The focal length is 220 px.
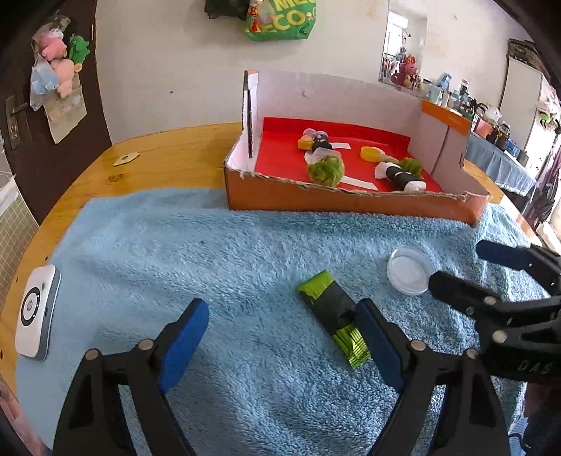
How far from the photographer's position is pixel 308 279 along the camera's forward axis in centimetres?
14.0

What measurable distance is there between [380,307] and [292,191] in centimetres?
10.0

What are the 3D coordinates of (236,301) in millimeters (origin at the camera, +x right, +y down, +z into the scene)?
(-27, 36, 127)

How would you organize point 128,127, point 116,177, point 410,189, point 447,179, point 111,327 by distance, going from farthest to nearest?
point 128,127 → point 116,177 → point 447,179 → point 410,189 → point 111,327

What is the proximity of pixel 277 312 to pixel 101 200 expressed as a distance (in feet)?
0.828

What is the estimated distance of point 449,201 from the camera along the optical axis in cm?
14.0

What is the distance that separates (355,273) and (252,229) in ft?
0.277

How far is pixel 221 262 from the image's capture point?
146 mm

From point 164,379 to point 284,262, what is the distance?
0.108 meters

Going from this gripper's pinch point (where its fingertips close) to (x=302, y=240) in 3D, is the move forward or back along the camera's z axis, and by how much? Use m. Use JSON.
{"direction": "forward", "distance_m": 0.032}

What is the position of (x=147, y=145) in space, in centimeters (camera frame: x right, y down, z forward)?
(-25.2, -18.6, 31.9)

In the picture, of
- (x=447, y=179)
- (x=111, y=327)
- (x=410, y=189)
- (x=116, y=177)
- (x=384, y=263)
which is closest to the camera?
(x=111, y=327)

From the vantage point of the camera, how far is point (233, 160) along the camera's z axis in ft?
0.531

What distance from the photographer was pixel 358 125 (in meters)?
0.295

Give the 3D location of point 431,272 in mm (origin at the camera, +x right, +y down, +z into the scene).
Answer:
(119, 23, 139)

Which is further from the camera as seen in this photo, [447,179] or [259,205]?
[447,179]

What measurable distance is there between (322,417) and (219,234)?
0.144 meters

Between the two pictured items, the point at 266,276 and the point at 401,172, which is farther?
the point at 401,172

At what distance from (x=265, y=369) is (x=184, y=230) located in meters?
0.123

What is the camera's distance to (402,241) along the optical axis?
16.7 cm

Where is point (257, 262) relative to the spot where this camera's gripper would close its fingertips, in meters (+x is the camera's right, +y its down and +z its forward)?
(-0.016, -0.022, 0.018)

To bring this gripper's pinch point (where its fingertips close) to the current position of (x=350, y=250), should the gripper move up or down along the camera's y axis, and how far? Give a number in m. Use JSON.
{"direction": "up", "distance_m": 0.029}

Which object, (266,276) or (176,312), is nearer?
(176,312)

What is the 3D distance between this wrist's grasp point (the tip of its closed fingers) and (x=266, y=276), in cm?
1.9

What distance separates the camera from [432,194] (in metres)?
0.133

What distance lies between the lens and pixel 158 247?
0.152m

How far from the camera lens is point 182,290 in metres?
0.129
